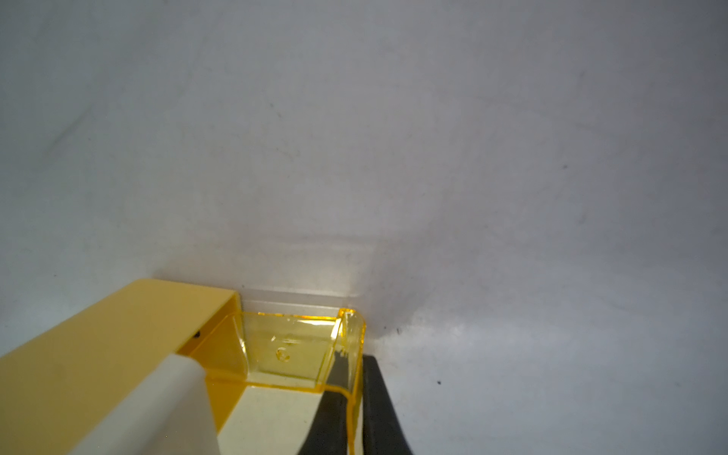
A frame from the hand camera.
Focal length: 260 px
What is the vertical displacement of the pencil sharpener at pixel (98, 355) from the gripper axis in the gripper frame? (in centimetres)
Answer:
Relative to where the jaws point in the wrist view, the pencil sharpener at pixel (98, 355) is 2.1 centimeters up.
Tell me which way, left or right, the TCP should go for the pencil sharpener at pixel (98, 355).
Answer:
The side of the gripper that the pencil sharpener at pixel (98, 355) is on is the left.
